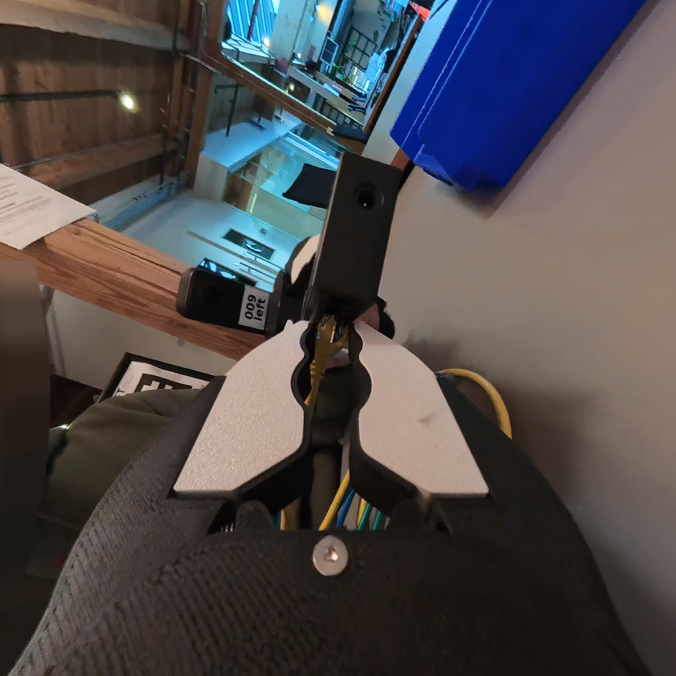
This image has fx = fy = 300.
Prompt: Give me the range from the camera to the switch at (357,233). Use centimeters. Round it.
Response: It's about 11 cm away.

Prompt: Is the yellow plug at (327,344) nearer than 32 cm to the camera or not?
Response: yes

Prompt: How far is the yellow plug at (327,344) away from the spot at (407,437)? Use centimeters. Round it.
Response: It's about 7 cm.

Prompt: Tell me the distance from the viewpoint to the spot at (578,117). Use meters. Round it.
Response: It's roughly 0.25 m from the lens.

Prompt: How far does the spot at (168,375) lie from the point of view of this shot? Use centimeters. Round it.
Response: Looks like 95 cm.

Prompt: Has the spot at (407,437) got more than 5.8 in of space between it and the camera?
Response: no

